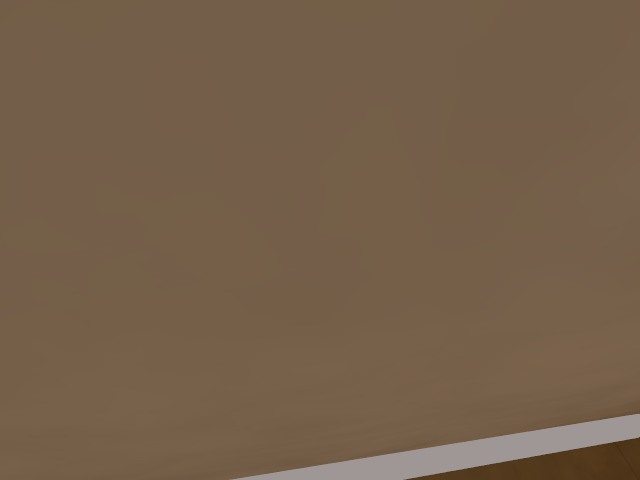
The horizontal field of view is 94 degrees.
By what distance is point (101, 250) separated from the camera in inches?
5.52

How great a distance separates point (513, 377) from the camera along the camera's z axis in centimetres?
48.1

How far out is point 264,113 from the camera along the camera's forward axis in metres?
0.10

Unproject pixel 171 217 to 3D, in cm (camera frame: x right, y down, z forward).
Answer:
(-6.5, -1.0, 13.1)

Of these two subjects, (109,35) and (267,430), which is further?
(267,430)

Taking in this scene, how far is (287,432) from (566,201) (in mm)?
613

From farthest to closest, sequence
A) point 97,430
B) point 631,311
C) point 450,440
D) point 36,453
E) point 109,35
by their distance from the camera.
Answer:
point 450,440
point 36,453
point 97,430
point 631,311
point 109,35

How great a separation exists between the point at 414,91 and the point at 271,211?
0.07 m

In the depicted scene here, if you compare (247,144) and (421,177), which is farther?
(421,177)

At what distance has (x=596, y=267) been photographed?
0.22 meters

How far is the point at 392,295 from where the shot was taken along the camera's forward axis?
213 mm

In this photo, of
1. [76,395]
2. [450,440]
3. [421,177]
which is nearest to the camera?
[421,177]

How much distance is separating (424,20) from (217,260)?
0.13 metres

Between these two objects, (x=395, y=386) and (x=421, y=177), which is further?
(x=395, y=386)

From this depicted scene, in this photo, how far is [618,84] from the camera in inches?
4.38

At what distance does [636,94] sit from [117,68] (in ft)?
0.60

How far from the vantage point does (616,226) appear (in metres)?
0.18

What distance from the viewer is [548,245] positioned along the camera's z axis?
0.19 metres

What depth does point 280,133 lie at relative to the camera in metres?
0.11

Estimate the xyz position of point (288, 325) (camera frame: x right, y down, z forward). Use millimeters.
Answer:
(-24, 65, 227)

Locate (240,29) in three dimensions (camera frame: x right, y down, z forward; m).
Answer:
(-0.022, -0.059, 0.083)

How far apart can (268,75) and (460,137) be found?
0.08 m

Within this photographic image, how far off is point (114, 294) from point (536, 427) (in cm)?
186.7
